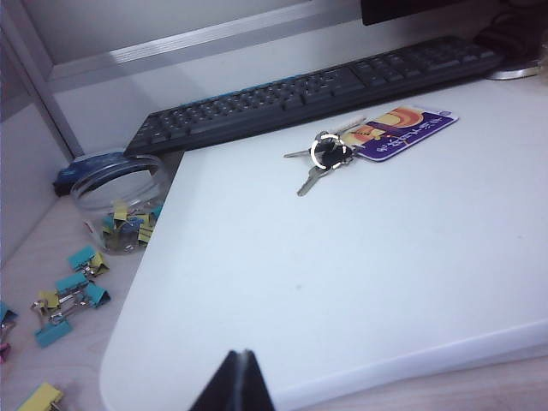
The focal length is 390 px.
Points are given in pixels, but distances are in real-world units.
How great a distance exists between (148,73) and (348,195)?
390 mm

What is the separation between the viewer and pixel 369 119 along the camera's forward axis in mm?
422

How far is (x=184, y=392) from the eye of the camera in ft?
0.647

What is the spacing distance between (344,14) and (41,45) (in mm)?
421

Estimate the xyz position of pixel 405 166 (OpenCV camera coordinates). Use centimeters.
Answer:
(10.5, -3.4, 33.0)

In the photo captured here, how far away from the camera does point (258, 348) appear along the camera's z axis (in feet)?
0.686

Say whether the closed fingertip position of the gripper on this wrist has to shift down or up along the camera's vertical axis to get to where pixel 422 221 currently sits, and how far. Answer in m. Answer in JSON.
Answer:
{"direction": "up", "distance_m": 0.028}

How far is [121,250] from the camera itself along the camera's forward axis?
0.415m

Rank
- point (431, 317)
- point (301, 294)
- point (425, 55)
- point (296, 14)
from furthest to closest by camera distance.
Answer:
point (296, 14)
point (425, 55)
point (301, 294)
point (431, 317)

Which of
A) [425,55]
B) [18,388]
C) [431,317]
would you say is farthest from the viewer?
[425,55]

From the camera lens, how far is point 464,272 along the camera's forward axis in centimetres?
22.2

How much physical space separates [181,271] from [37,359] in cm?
14.3

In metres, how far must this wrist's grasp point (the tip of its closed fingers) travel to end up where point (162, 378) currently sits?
0.134

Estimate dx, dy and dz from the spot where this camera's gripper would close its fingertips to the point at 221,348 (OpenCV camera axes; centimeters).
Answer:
(-2.4, 4.0, 12.0)

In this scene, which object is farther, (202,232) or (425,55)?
(425,55)

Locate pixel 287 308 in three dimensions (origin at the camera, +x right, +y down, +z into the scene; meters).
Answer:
(0.003, 0.060, 0.228)

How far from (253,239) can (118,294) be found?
6.08 inches

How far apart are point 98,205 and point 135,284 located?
149 mm

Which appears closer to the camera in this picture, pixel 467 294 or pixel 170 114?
pixel 467 294

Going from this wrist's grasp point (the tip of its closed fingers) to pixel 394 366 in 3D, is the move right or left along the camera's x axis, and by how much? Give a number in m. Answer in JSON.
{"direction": "right", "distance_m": 0.063}

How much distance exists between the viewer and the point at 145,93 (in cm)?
57.1

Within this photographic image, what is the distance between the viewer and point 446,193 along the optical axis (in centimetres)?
28.6

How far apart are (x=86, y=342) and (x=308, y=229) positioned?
19.8 cm

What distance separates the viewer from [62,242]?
0.454m

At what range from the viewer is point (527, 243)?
0.753 feet

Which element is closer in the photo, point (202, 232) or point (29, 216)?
point (202, 232)

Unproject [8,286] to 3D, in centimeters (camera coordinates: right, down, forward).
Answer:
(-28.1, 8.2, 40.2)
